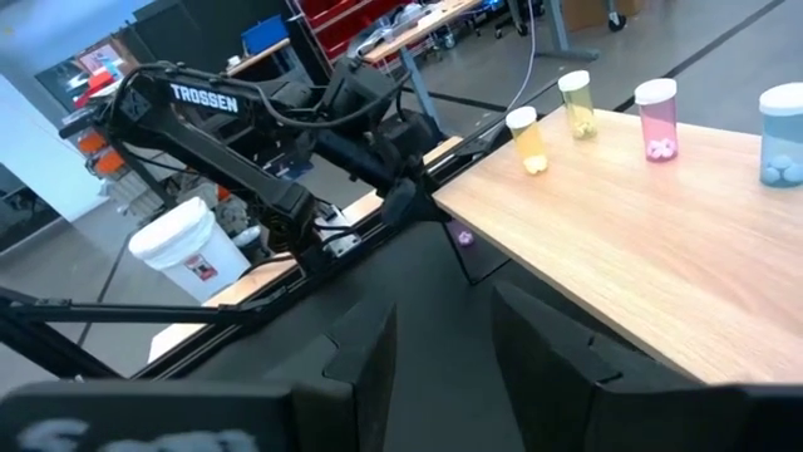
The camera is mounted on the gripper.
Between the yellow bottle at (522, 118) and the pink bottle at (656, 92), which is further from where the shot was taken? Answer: yellow bottle
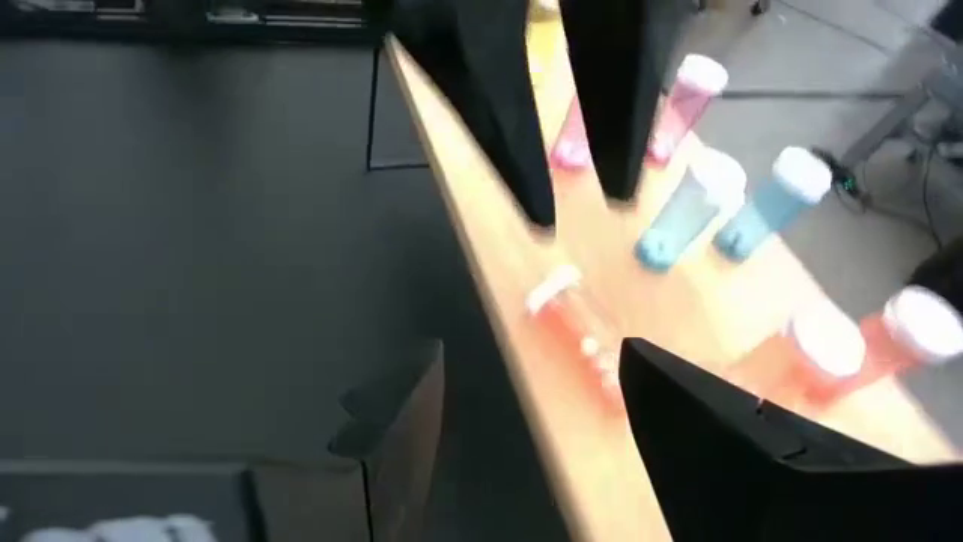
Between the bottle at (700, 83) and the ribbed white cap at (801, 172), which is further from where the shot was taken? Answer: bottle
